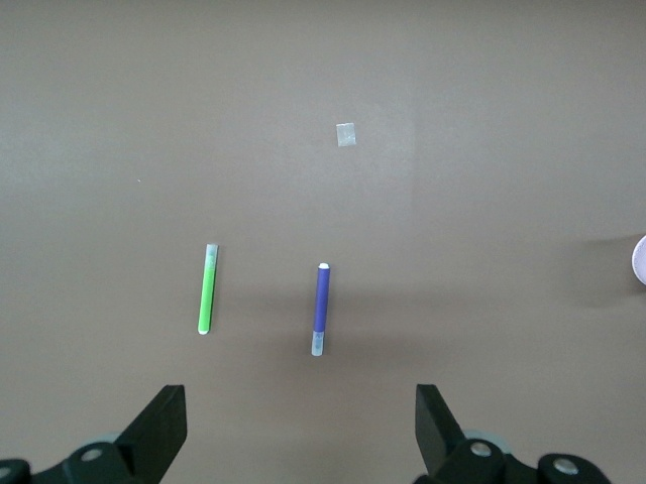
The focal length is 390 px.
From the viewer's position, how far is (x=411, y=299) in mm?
543

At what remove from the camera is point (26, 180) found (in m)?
0.570

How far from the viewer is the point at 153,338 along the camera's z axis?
1.903 ft

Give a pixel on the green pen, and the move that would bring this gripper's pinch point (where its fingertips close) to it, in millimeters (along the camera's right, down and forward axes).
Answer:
(206, 288), offset (-161, -1, 394)

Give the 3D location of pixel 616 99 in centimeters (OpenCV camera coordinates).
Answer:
(36.8, -18.7, 49.2)

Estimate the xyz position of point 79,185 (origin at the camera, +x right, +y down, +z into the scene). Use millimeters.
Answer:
(-359, -89, 564)

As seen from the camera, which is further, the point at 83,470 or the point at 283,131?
the point at 283,131

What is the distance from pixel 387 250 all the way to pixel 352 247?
47 millimetres

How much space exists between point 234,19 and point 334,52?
142 millimetres

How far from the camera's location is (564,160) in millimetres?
506

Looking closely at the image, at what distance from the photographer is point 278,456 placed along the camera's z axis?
58.4 centimetres

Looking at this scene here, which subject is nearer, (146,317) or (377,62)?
(377,62)

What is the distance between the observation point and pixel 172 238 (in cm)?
56.1

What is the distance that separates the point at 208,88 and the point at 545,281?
0.528 m

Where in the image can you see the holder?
[639,261]

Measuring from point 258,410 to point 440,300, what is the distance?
1.019 ft

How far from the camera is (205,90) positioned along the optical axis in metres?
0.532

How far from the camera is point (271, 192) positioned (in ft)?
1.779
